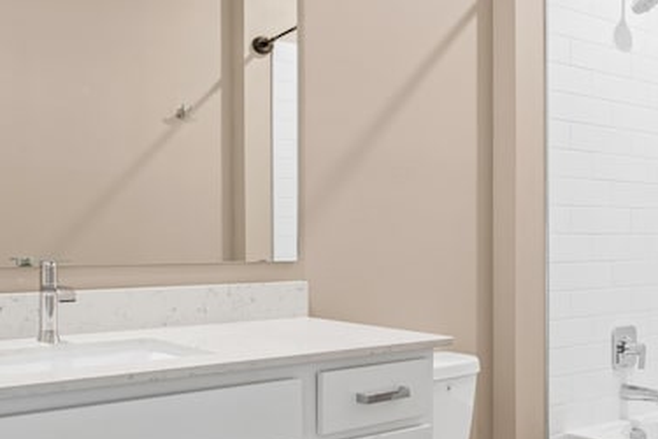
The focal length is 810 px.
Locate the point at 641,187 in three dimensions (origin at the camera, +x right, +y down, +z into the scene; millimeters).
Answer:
(1226, -125, 3239)

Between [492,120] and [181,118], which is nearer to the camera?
[181,118]

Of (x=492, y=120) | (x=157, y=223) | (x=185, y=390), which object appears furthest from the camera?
(x=492, y=120)

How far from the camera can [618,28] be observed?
10.4 feet

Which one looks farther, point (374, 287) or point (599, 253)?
point (599, 253)

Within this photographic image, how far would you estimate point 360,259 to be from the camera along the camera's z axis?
241cm

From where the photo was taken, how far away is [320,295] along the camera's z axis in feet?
7.58

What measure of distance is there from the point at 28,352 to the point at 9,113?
1.75 feet

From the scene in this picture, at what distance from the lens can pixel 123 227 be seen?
1.94 meters

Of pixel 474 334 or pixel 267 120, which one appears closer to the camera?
pixel 267 120

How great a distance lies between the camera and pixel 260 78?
7.17ft

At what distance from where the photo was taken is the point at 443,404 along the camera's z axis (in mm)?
2249

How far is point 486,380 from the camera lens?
2784 mm

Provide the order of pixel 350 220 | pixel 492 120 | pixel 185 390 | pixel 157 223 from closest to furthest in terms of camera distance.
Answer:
1. pixel 185 390
2. pixel 157 223
3. pixel 350 220
4. pixel 492 120

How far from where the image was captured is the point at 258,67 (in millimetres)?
2183

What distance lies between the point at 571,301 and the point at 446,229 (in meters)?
0.61

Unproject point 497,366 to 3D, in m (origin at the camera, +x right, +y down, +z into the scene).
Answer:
(0.57, 0.50, 2.76)

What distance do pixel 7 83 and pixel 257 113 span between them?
0.66 metres

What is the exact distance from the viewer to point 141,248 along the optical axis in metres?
1.97

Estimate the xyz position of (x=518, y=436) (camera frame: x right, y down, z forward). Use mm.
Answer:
(635, 728, 2703)

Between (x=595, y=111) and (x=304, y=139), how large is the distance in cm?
132

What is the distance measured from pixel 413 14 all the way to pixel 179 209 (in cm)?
103

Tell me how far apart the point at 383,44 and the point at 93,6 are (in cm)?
92
